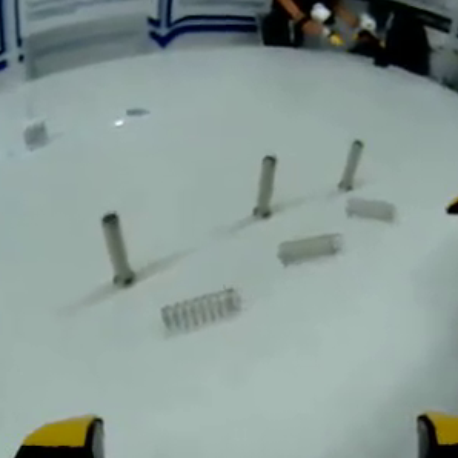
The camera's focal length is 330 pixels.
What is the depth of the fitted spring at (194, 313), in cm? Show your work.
Physical span ≈ 5.5 cm
Endpoints: (163, 322), (240, 300)
Span in pixels = √((240 − 163)² + (322 − 300)²) = 80 px
Depth = focal length × physical span / span in pixels = 330 × 5.5 / 80 = 22.7 cm
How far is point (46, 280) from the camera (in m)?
0.219
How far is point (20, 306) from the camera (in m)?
0.198
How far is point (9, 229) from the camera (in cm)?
25.1
